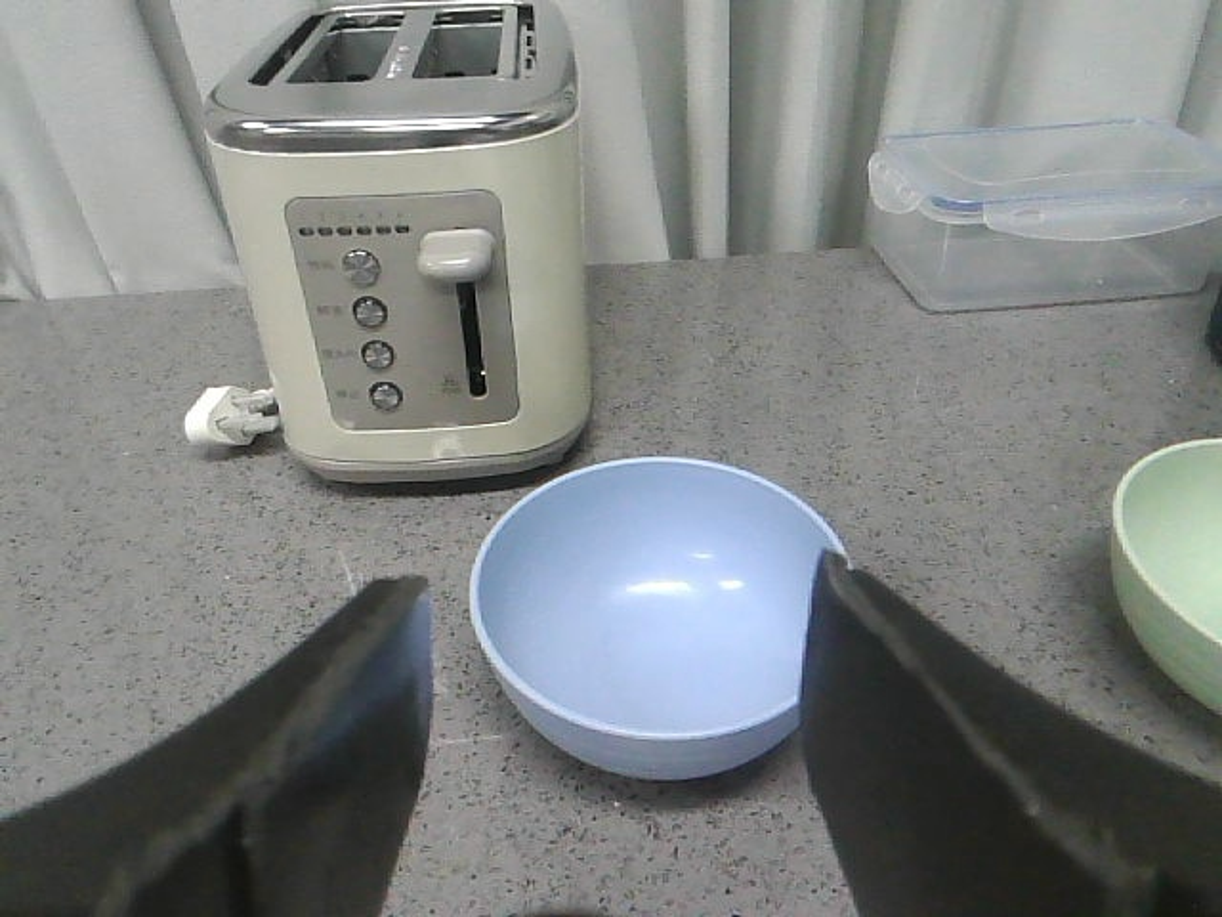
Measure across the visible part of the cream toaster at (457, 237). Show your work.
Physical size ≈ 14.0 cm
Edge pixels: (237, 251), (580, 230)
Apparent size = √((580 − 237)² + (251 − 230)²) = 344 px
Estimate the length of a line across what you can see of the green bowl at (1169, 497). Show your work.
Physical size ≈ 8.8 cm
Edge pixels: (1166, 449), (1166, 671)
Apparent size = 671 − 449 = 222 px
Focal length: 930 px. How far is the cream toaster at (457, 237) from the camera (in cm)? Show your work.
Distance from the camera = focal length × physical size ÷ apparent size = 930 × 14.0 ÷ 344 = 37.8 cm
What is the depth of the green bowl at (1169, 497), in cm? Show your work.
Distance from the camera = focal length × physical size ÷ apparent size = 930 × 8.8 ÷ 222 = 36.9 cm
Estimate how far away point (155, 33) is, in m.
0.567
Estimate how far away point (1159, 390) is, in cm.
51.1
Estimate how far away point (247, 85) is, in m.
0.386
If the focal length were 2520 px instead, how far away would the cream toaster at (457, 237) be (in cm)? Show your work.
Distance from the camera = focal length × physical size ÷ apparent size = 2520 × 14.0 ÷ 344 = 102.6 cm
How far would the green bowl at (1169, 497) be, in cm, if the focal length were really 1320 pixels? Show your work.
Distance from the camera = focal length × physical size ÷ apparent size = 1320 × 8.8 ÷ 222 = 52.3 cm
